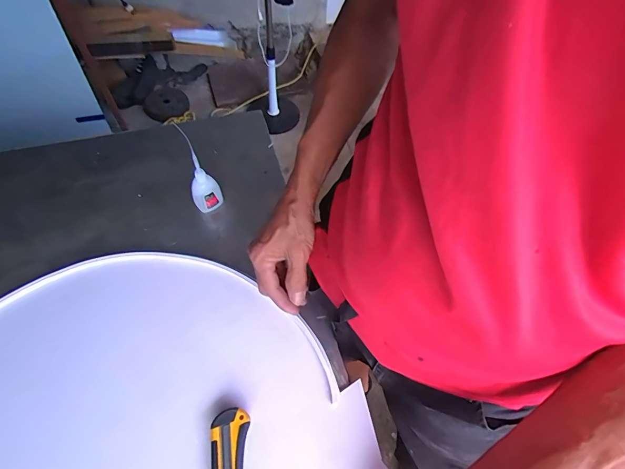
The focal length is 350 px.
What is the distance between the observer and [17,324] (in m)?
0.45

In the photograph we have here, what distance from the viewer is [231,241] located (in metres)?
0.54

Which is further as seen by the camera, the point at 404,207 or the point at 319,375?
the point at 319,375

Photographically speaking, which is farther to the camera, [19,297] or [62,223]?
[62,223]

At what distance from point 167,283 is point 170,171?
0.21m

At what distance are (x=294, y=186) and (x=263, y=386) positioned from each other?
0.26 meters

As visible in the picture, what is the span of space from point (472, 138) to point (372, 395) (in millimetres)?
1060

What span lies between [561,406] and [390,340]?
147mm

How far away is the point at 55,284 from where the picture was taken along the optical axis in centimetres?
48.5

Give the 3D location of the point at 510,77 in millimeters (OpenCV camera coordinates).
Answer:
(89, -71, 156)

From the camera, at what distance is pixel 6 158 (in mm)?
618

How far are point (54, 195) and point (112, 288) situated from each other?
24.2 centimetres

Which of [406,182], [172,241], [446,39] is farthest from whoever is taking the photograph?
[172,241]

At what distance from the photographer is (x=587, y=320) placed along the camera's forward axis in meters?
0.23

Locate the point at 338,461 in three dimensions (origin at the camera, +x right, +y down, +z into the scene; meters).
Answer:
(0.030, 0.267, 0.406)

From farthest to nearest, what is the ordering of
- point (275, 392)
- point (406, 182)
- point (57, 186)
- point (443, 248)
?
point (57, 186), point (275, 392), point (406, 182), point (443, 248)

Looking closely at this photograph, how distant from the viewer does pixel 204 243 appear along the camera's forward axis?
53.5 cm

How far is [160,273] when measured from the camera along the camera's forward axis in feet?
1.64

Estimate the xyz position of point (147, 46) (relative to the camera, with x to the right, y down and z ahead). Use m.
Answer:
(-0.713, -0.813, 1.489)

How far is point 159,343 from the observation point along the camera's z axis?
0.45 meters

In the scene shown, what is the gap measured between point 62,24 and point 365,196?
149.6 cm

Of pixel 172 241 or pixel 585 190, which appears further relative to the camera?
pixel 172 241

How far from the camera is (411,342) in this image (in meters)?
0.29
